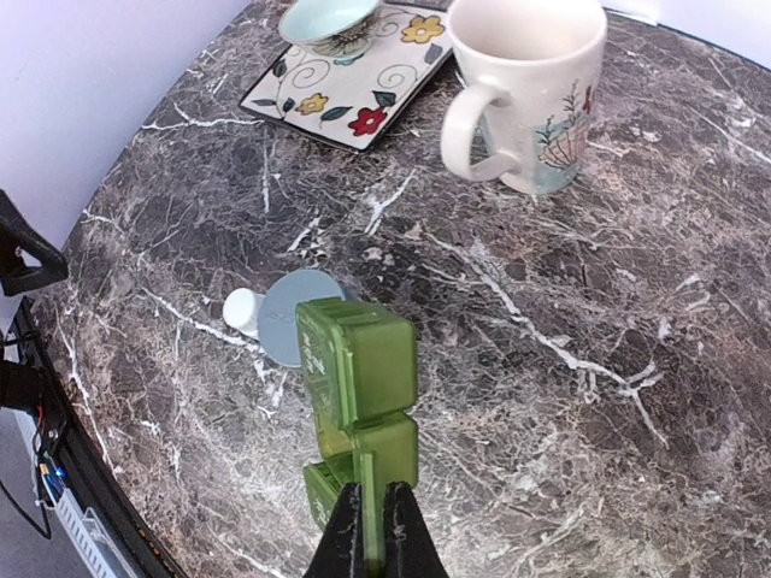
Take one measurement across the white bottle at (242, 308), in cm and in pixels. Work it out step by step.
Actual span ≈ 3.1 cm
Endpoints: (239, 332), (245, 288)
Span in pixels = sqrt((245 - 239)^2 + (332 - 288)^2) = 44 px
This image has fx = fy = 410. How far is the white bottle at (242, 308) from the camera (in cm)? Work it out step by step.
Distance = focal length * actual span / span in pixels = 410 * 3.1 / 44 = 28.9 cm
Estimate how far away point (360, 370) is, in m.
0.10
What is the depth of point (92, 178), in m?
0.55
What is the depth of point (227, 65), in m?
0.52
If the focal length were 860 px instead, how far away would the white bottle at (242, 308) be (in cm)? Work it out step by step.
Distance = focal length * actual span / span in pixels = 860 * 3.1 / 44 = 60.6 cm
